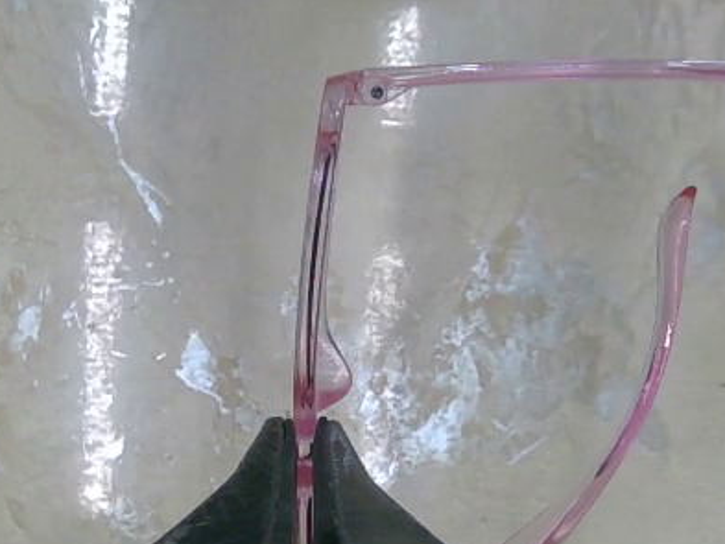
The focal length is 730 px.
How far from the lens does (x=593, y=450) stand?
30.5 cm

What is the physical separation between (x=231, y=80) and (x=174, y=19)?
0.031 m

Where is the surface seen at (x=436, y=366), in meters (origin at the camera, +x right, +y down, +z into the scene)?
(0.030, 0.039, 0.297)

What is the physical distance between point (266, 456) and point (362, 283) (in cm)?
18.0

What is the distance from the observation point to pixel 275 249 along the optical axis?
29.0 centimetres

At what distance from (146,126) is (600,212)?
0.184 meters

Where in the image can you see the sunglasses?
(331, 93)

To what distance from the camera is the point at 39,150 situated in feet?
0.916

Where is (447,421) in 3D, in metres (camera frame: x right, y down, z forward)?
(0.035, 0.062, 0.298)

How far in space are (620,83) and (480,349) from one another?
119mm

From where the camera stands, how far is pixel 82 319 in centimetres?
28.1

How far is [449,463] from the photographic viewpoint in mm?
298

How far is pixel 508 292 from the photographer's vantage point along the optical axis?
0.985 ft

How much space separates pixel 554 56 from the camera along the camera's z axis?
30.1 centimetres

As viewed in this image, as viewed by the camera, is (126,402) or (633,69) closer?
(126,402)

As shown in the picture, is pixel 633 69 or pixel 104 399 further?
pixel 633 69

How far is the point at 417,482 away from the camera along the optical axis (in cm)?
29.7
